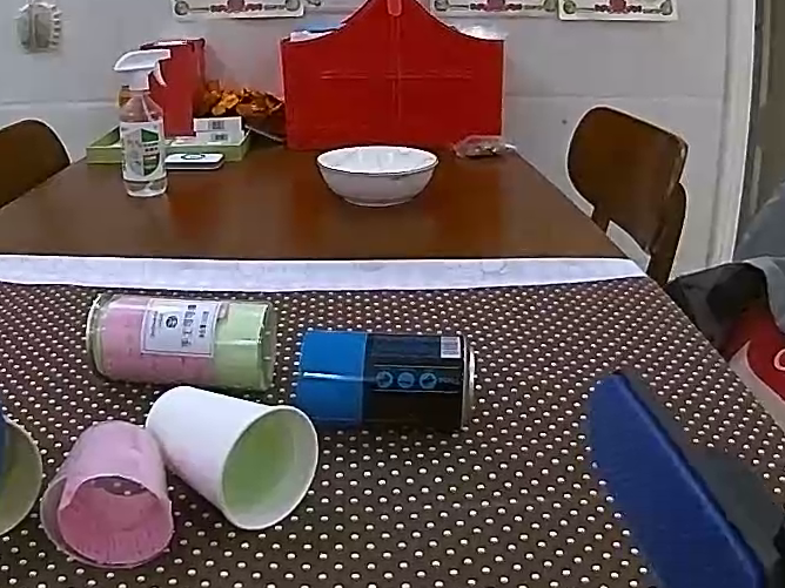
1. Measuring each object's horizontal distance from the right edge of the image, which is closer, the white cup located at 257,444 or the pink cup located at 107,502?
the white cup
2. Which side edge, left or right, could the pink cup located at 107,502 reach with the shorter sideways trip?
left
